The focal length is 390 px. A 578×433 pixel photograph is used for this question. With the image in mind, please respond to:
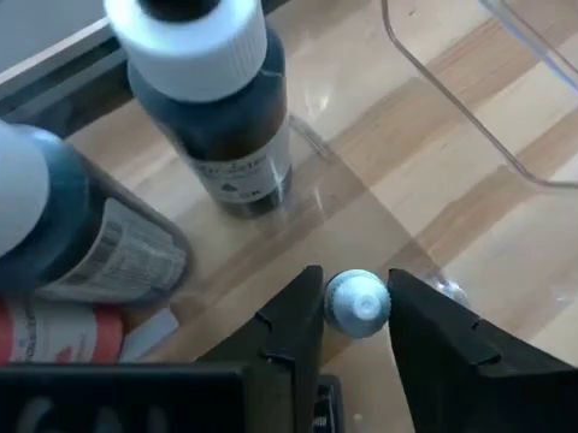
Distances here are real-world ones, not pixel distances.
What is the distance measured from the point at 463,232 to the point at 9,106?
19.0 centimetres

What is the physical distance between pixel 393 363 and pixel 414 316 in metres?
0.073

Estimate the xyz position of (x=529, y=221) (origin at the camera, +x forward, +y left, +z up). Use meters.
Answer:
(0.155, -0.101, -0.002)

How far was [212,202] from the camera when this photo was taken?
0.535ft

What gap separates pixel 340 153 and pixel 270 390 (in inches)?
5.34

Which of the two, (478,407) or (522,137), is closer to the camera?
(478,407)

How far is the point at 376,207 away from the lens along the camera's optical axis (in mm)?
160

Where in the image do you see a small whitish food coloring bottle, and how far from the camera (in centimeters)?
[358,300], 9.8 centimeters

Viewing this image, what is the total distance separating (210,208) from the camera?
0.533ft

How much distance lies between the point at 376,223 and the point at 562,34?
135mm

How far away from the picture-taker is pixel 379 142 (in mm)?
167

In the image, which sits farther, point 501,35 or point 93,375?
point 501,35

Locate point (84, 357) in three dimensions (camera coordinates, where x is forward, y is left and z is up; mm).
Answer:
(130, 65, -45)

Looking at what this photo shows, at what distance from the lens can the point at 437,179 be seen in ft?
0.529

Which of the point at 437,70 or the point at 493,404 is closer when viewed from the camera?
the point at 493,404

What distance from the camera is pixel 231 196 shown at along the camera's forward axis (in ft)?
0.456

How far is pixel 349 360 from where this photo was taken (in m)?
0.145

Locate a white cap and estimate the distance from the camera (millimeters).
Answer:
(206,58), 78 millimeters

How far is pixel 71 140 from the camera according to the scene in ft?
0.568
